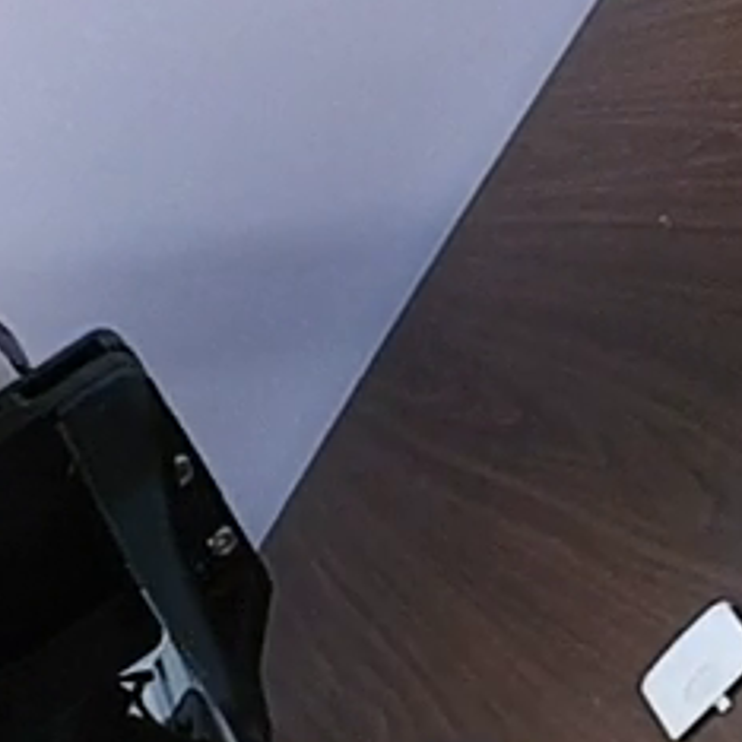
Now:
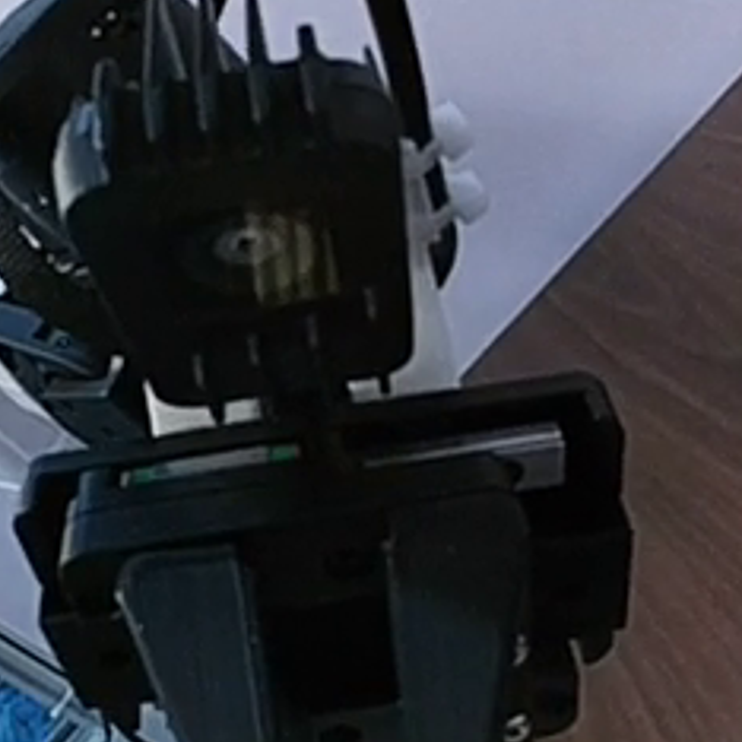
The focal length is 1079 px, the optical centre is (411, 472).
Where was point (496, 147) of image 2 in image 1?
[281, 275]
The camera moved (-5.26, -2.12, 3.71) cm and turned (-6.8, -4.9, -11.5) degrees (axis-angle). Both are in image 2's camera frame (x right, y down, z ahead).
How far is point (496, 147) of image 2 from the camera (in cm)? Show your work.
In image 1: (281, 275)
Lens distortion: too large to triangulate
Depth ≈ 79.1 cm
